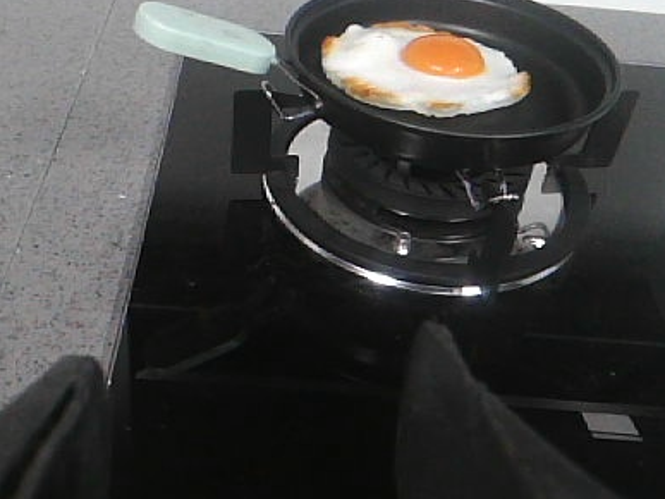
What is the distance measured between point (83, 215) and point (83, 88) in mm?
124

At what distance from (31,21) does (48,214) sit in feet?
0.690

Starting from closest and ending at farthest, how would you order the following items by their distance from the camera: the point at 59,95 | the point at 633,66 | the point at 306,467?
1. the point at 306,467
2. the point at 59,95
3. the point at 633,66

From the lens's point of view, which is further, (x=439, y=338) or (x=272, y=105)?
(x=272, y=105)

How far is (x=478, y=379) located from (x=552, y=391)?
0.032m

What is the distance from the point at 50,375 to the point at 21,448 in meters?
0.019

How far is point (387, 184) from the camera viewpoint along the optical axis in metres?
0.414

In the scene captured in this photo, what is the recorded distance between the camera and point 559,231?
446mm

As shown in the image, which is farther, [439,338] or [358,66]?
[358,66]

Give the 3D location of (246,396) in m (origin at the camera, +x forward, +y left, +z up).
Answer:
(0.349, 0.036, -0.061)

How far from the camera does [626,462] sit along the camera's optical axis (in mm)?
351

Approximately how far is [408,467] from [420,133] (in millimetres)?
255

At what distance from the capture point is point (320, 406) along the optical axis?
351mm

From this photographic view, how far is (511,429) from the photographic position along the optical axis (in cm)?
10.0

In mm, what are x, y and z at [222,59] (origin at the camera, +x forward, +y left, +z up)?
(358, 47, 82)

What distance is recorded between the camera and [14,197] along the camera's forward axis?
43.0 cm

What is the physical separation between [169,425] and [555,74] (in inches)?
10.48

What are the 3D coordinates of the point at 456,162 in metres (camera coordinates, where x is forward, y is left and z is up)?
(0.376, -0.054, 0.038)

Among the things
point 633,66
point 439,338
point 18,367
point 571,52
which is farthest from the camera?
point 633,66

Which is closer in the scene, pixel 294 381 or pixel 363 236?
pixel 294 381

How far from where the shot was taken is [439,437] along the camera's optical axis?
113mm

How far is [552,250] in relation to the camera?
43.4 cm

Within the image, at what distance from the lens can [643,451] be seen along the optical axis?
35.6 cm
